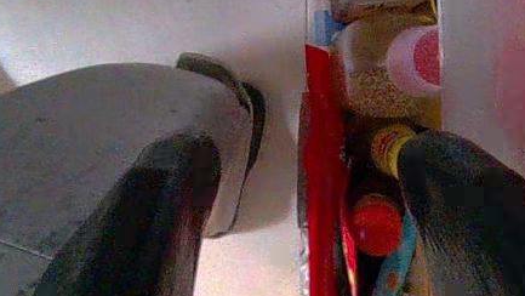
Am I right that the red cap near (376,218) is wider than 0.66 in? Yes
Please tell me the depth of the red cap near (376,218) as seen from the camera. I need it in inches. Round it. Roughly 13 in
